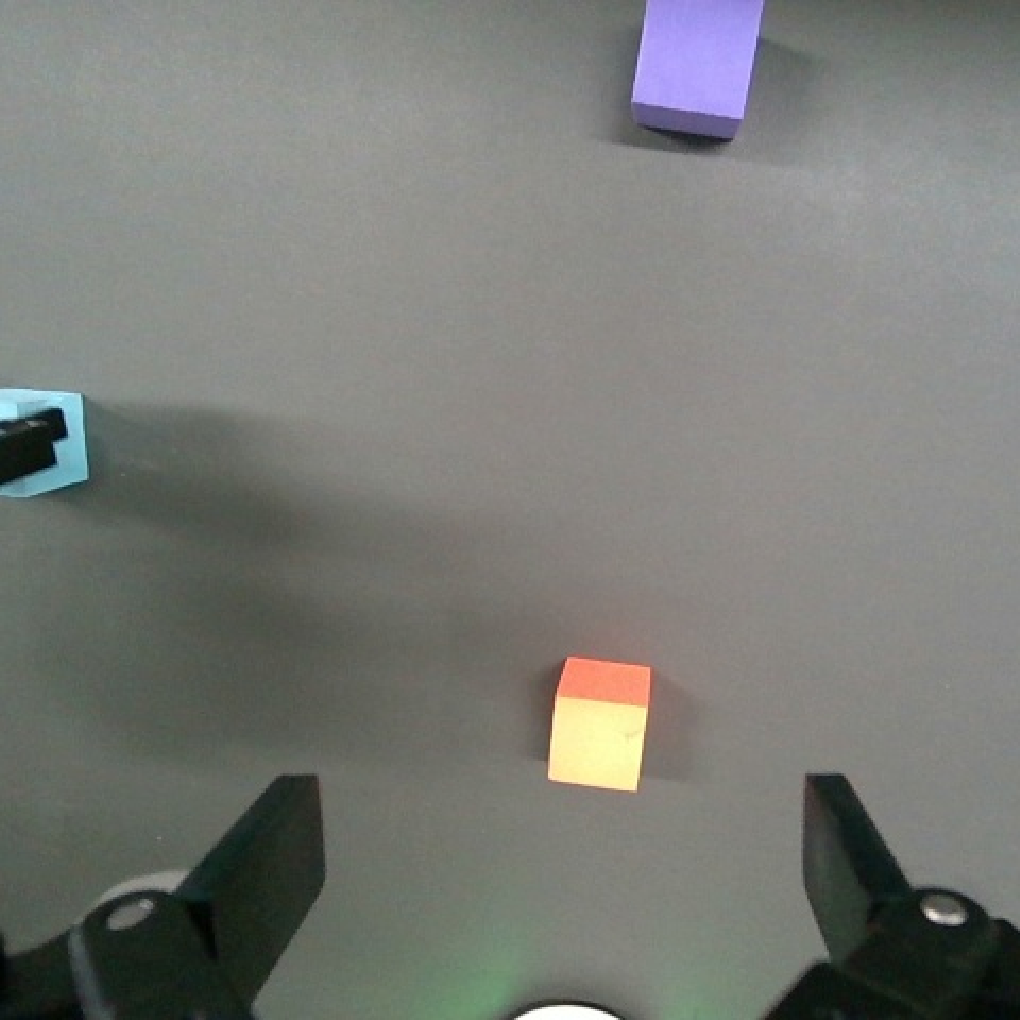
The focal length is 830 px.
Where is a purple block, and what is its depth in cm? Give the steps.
Position in the image: (695, 64)
Edges: (639, 54), (750, 72)
Apparent span = √((750 − 639)² + (72 − 54)²) = 112 px
Actual span ≈ 6.0 cm
Depth = focal length × actual span ÷ apparent span = 830 × 6.0 ÷ 112 = 44.5 cm
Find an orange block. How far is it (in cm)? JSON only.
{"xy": [600, 725], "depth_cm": 53.0}
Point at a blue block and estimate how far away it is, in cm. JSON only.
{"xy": [73, 457], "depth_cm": 56.5}
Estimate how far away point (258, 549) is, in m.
0.585
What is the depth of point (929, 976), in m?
0.093
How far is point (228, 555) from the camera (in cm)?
58.9
